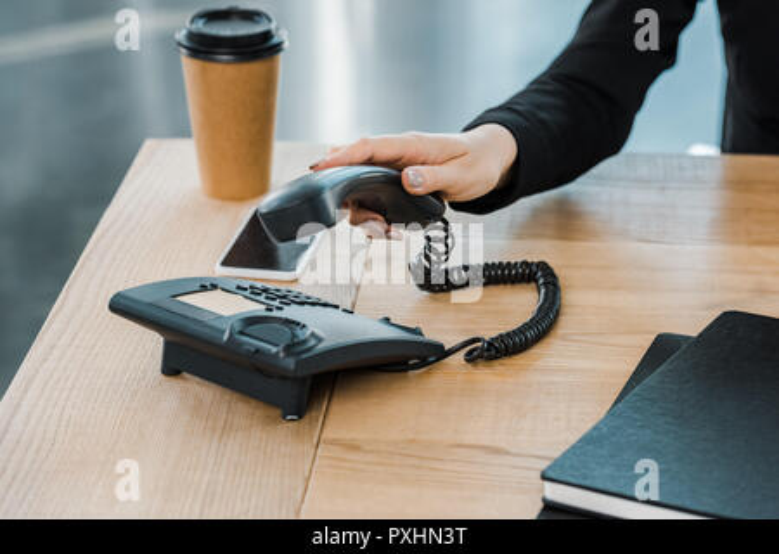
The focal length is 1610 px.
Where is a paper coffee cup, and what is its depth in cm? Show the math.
Position in the image: (232, 97)
Opposite edges: (229, 7), (236, 199)
Apparent size = sqrt((236 - 229)^2 + (199 - 7)^2) = 192 px
Physical size ≈ 15.2 cm
Distance = focal length * physical size / apparent size = 1610 * 15.2 / 192 = 127.5 cm
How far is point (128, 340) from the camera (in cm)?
109.1
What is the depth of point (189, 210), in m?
1.288
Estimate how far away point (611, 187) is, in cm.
131.0
